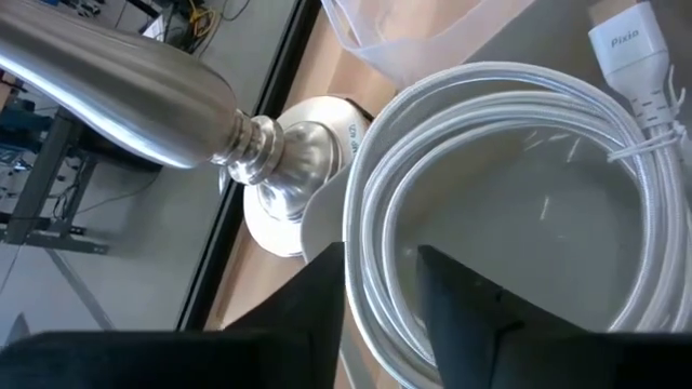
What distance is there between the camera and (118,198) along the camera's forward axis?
104.90 inches

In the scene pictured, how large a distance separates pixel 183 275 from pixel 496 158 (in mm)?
2038

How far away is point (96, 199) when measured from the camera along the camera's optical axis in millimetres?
2766

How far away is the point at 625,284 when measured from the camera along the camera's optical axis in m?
0.15

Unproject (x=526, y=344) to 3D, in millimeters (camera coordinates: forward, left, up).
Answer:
(52, -26, -22)

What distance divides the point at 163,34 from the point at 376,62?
329.0 centimetres

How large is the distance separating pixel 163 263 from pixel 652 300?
2311 millimetres

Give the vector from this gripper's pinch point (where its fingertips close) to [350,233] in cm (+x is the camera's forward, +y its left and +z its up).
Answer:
(2.6, 0.9, 0.5)

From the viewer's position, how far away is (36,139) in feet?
9.14

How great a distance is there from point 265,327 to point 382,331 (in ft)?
0.27

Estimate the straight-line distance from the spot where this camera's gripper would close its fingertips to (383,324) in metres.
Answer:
0.04

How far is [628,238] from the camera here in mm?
159

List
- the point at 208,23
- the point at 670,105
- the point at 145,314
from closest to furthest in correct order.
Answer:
the point at 670,105 < the point at 145,314 < the point at 208,23

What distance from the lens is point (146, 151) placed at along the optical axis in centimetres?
17.7

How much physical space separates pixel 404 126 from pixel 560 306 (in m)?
0.12

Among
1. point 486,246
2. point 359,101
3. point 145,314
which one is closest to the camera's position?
point 486,246

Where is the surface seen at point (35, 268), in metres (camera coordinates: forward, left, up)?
(3.242, 2.937, -0.662)

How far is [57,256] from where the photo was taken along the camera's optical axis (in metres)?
3.03

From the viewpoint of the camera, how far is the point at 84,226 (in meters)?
2.88

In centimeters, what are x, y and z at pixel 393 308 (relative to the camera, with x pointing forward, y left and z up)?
(13.1, -1.6, -4.1)

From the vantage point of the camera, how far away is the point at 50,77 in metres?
0.14

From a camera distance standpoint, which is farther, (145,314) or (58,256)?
(58,256)

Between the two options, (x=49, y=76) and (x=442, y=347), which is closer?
(x=442, y=347)

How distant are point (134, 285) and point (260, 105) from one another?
7.560ft

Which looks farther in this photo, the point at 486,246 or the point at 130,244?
the point at 130,244

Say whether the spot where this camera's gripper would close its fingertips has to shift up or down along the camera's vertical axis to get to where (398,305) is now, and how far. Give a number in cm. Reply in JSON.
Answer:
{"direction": "down", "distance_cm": 2.1}

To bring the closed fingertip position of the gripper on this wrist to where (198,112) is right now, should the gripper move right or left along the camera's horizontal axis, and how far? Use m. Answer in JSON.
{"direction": "left", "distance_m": 0.084}
